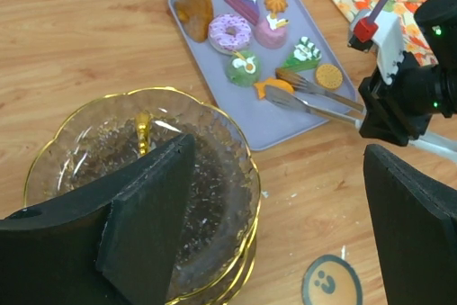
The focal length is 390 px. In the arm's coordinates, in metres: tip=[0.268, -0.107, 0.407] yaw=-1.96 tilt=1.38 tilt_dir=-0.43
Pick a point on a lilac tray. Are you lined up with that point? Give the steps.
Lilac tray: pixel (272, 124)
Spot straight below the gripper: (231, 224)
Offset right in the image ≈ 0.075 m
Offset up in the image ≈ 0.195 m
Image right, in the arm's axes = (cos(yaw), sin(yaw)) = (cos(-1.96), sin(-1.96)) = (-0.379, -0.925)
Image up, in the arm's axes = (-sin(yaw), cos(yaw)) = (0.925, -0.379)
Move = offset right · image right + offset up · image up = 0.075 · (-0.379, -0.925) + 0.195 · (0.925, -0.379) = (0.152, -0.143) m
New position = tip + move = (0.268, -0.107) + (0.152, -0.143) = (0.420, -0.250) m
Length of the move = √(0.152² + (-0.143)²) = 0.209 m
Lined up (within 0.02 m)? 0.209 ≥ 0.02, so no
